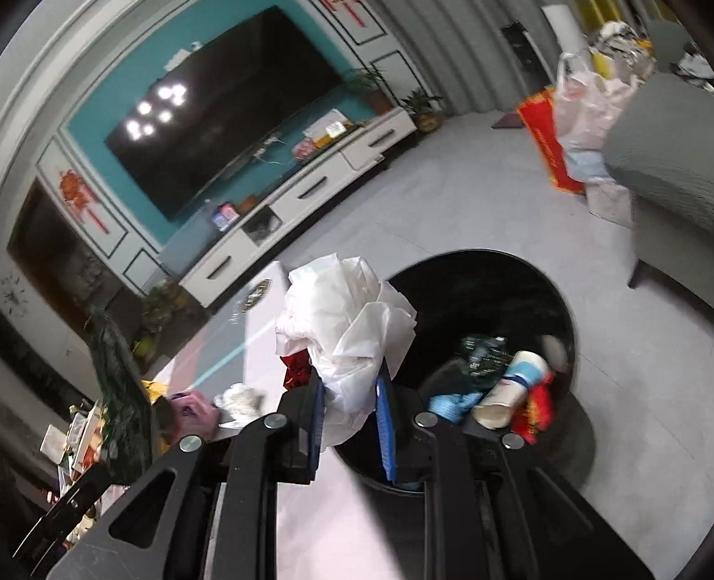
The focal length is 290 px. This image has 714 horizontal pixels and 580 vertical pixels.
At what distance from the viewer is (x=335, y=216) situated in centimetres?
182.9

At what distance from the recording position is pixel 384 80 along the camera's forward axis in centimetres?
181.0

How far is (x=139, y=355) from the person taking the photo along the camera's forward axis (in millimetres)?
2457

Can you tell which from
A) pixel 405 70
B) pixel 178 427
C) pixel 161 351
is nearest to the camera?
pixel 178 427

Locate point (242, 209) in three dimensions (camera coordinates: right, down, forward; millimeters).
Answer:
(-768, -543, 1768)

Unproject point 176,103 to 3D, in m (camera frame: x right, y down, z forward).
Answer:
(-1.268, -1.330, 1.390)

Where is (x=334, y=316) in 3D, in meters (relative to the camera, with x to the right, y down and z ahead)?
(-0.009, 0.011, 0.112)

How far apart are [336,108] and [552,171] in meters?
1.668

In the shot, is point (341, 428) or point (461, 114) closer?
point (341, 428)

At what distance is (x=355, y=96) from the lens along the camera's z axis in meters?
1.853

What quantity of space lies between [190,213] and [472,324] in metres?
2.120

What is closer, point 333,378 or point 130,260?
point 333,378

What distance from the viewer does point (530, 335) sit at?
28.0 cm

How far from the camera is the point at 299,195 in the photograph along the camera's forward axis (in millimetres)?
1793

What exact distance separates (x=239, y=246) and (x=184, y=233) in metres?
0.420

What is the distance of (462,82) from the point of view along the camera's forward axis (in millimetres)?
1719

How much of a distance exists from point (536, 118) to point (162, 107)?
2.207m

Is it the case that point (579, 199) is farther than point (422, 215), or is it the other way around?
point (422, 215)

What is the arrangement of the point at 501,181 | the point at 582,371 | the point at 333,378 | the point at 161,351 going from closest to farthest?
the point at 333,378 → the point at 582,371 → the point at 501,181 → the point at 161,351

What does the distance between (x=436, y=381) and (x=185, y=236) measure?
75.31 inches

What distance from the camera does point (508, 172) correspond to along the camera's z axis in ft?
3.537

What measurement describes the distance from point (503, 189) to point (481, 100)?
137.0cm

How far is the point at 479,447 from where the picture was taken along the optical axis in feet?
0.216
